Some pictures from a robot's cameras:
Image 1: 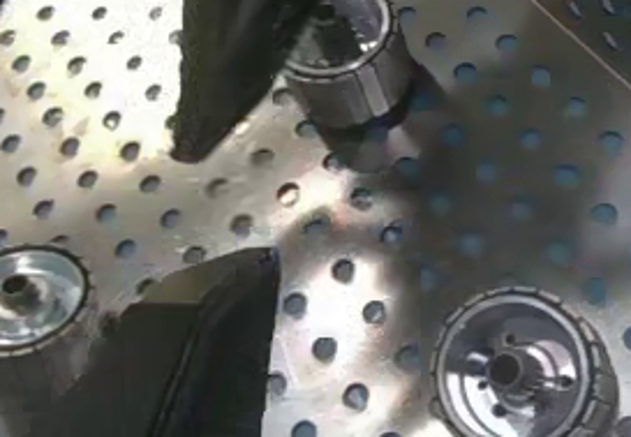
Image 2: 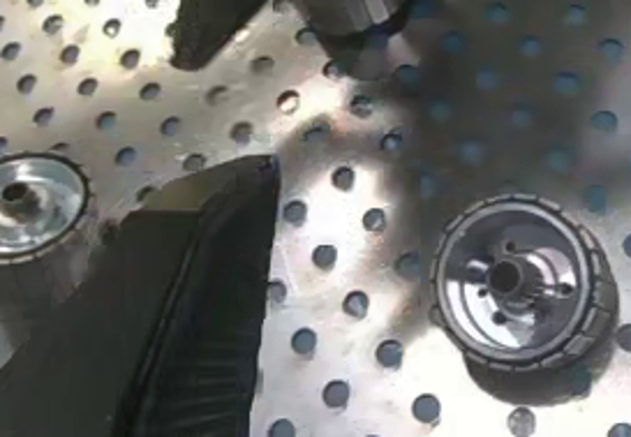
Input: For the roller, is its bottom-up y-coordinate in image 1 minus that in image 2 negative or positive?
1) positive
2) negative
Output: 2
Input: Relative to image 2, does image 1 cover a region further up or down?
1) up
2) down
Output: 1
